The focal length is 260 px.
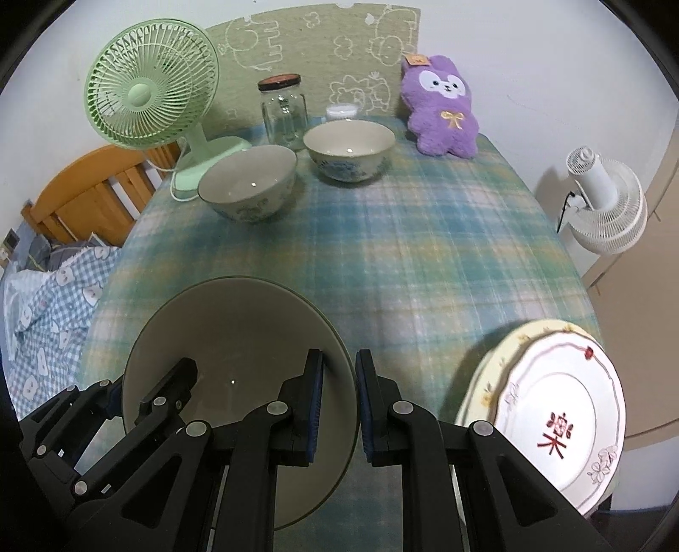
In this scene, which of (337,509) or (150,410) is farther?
(337,509)

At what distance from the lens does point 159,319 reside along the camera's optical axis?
121mm

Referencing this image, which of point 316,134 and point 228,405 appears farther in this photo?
point 316,134

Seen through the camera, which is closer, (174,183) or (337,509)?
(337,509)

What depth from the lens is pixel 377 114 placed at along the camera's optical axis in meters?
0.469

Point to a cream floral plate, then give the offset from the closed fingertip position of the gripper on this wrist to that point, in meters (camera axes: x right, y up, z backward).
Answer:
(488, 374), offset (0.112, -0.026, -0.036)

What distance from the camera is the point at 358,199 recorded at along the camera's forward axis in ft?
1.092

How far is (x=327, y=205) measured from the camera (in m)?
0.330

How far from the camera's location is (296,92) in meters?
0.327

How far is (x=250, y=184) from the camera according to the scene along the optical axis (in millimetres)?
320

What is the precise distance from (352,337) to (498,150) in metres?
0.626

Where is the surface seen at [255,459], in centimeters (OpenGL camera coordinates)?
(-2.1, -4.3, -5.5)

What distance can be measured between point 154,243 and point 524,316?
499 mm

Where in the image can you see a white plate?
[560,425]

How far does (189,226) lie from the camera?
1.091 ft

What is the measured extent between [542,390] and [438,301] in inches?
5.43

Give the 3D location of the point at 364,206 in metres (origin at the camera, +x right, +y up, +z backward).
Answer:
(0.034, 0.108, -0.326)

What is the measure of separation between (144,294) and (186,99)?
0.268 metres

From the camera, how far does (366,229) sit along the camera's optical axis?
0.304 meters
